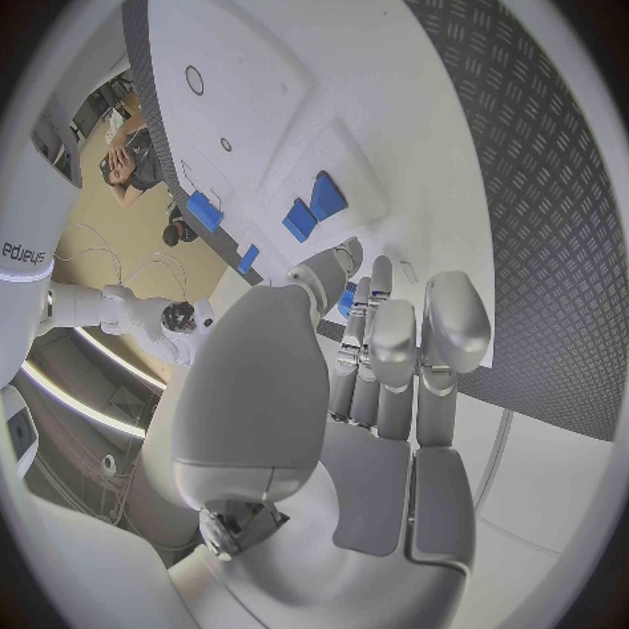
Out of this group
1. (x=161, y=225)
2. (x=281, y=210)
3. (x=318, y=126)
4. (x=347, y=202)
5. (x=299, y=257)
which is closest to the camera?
(x=318, y=126)

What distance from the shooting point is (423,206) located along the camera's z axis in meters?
0.084

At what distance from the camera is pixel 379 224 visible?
0.373 feet

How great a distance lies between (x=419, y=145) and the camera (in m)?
0.061

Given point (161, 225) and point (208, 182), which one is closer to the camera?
point (208, 182)

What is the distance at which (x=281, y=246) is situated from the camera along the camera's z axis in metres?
0.230

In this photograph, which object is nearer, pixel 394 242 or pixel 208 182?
pixel 394 242

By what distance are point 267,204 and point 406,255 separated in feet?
0.449

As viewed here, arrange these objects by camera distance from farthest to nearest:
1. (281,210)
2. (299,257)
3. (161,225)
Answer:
(161,225), (299,257), (281,210)

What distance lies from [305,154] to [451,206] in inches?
3.46

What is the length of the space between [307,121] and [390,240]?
8.2cm

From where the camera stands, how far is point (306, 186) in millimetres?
116

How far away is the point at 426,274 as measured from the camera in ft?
0.392

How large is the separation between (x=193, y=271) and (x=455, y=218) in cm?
248.6

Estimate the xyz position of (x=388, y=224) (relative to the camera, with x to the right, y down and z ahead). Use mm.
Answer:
(49, -48, 109)

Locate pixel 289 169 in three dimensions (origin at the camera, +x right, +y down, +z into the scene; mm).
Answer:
(-19, -88, 120)

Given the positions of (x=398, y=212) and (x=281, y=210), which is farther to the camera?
(x=281, y=210)

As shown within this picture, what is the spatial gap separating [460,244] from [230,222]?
0.318 metres

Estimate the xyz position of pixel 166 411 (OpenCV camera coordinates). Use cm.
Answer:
(-128.6, 67.0, 117.8)

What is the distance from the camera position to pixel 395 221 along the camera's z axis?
0.104 m

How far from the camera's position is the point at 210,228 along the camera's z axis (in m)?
0.260

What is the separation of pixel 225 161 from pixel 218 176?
0.036 metres

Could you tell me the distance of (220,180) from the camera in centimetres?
17.3
